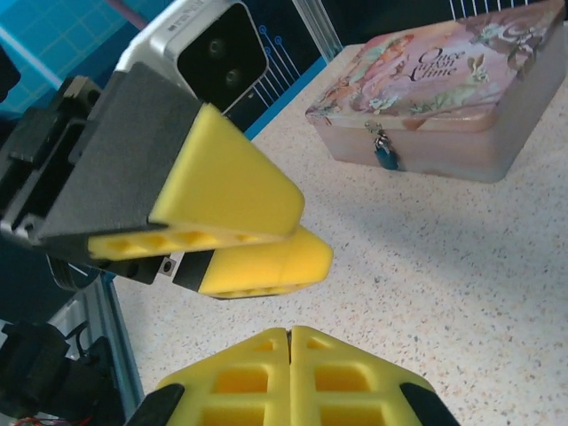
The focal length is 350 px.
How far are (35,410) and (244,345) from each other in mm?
451

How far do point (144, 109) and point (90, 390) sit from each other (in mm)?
468

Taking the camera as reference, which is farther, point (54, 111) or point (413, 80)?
point (413, 80)

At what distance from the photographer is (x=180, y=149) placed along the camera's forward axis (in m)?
0.088

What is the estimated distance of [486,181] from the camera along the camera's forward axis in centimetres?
35.0

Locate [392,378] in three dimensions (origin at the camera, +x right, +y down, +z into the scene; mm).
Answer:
(20, 30, 65)

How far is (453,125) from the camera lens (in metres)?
0.317

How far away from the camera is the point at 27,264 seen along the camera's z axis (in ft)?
2.141

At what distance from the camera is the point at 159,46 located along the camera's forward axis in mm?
146

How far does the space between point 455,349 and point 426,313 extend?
0.038 metres

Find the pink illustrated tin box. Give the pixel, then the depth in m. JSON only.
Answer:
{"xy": [444, 89], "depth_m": 0.347}

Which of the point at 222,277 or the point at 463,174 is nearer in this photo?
the point at 222,277

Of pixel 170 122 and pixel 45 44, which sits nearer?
pixel 170 122

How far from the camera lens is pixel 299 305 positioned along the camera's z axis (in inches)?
15.10

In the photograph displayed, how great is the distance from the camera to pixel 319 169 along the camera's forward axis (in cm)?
52.9

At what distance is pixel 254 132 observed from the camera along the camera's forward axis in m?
0.771

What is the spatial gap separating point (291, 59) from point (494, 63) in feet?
1.841

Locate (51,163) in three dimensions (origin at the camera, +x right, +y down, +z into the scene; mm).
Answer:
(-73, -17, 108)
